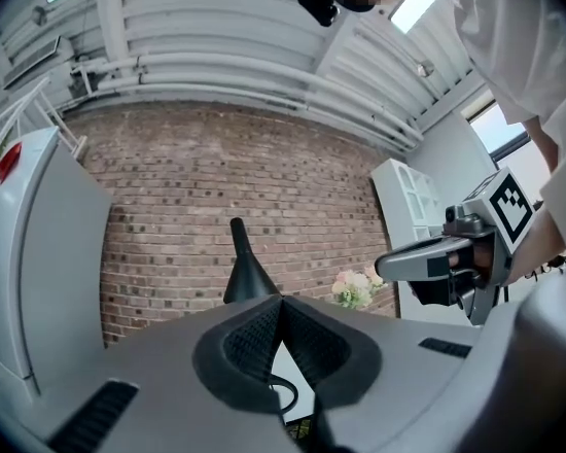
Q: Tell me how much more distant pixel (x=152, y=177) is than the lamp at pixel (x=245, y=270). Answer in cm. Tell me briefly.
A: Pixel (x=152, y=177) sits deeper in the scene than the lamp at pixel (x=245, y=270), by 43.0 cm.
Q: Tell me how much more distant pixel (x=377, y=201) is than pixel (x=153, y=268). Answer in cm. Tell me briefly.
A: Pixel (x=377, y=201) sits deeper in the scene than pixel (x=153, y=268), by 75.7 cm.
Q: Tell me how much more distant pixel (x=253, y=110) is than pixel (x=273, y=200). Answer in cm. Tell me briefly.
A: Pixel (x=253, y=110) sits deeper in the scene than pixel (x=273, y=200), by 19.7 cm.
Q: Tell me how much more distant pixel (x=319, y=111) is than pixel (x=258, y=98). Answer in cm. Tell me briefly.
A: Pixel (x=319, y=111) sits deeper in the scene than pixel (x=258, y=98), by 19.2 cm.
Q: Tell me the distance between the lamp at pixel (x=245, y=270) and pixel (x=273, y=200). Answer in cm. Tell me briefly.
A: Straight-line distance, the lamp at pixel (x=245, y=270) to pixel (x=273, y=200): 73.8 cm.
